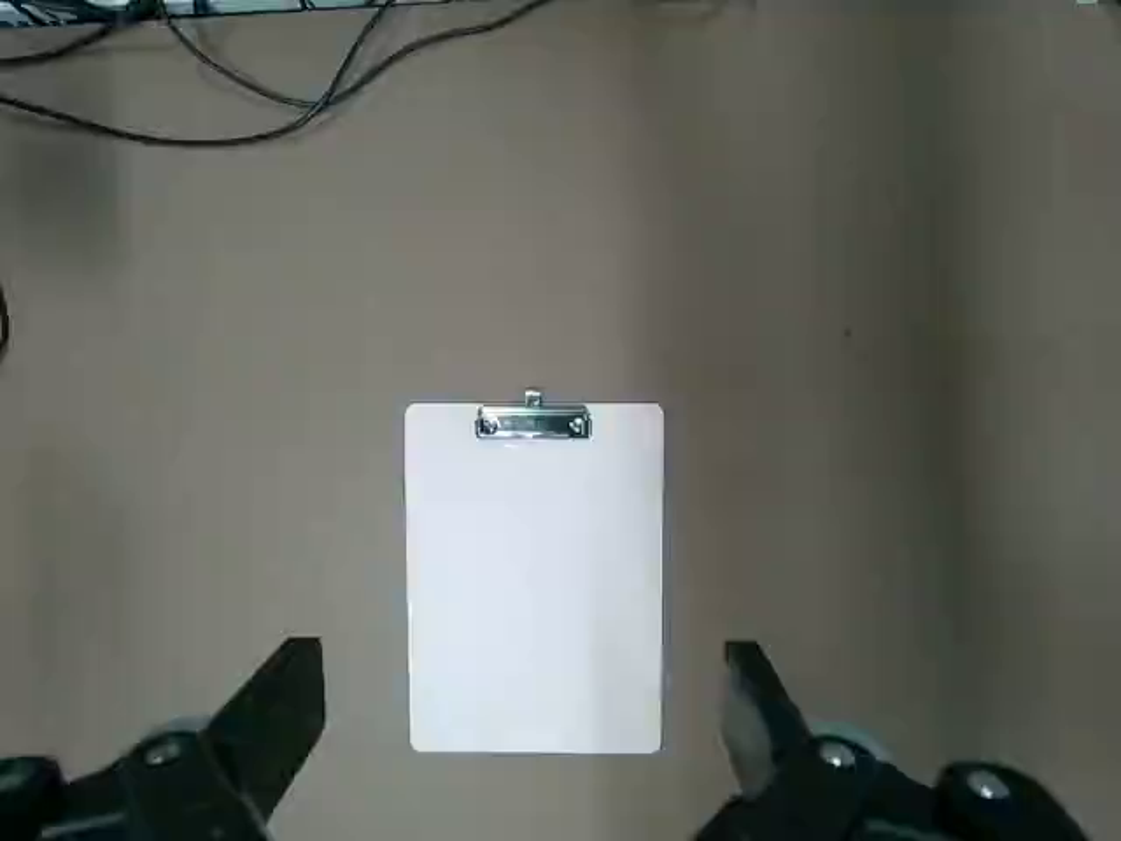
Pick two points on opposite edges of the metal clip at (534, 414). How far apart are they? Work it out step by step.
True span ≈ 9.5 cm
Edges: (479, 414), (589, 414)
Apparent span = 589 - 479 = 110 px
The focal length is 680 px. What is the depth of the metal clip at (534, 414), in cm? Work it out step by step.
Depth = focal length × true span / apparent span = 680 × 9.5 / 110 = 58.7 cm
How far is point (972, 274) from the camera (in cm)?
57.5
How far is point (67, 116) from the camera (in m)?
0.584
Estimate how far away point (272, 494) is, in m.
0.595
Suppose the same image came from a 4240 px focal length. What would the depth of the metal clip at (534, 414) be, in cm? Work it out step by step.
Depth = focal length × true span / apparent span = 4240 × 9.5 / 110 = 366.2 cm
